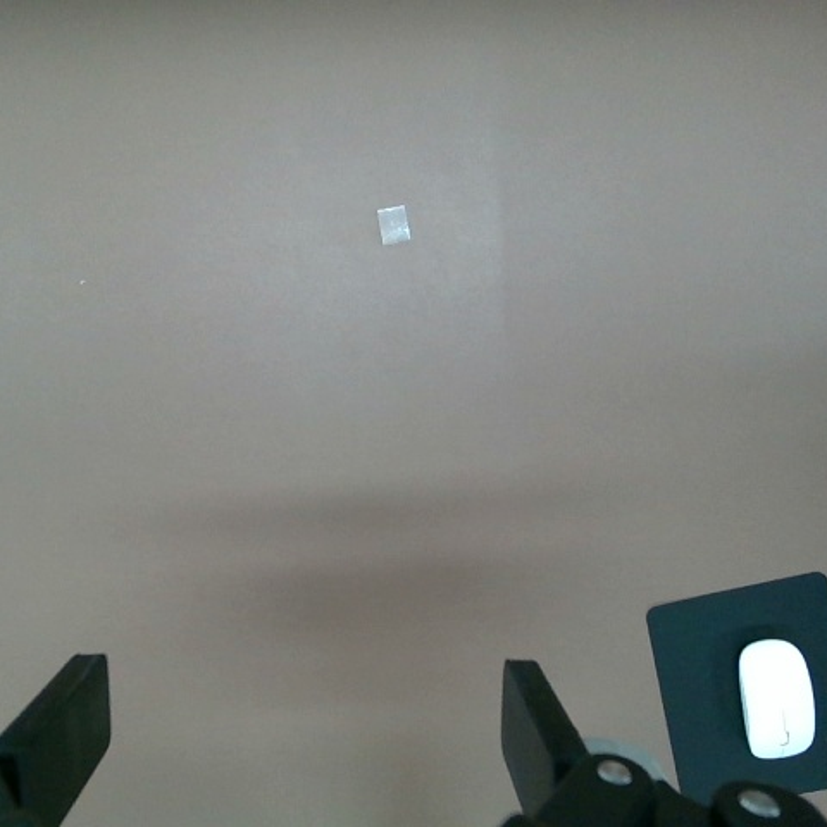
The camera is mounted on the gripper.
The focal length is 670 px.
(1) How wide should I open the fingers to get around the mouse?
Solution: about 6.1 cm
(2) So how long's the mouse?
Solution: about 10.7 cm
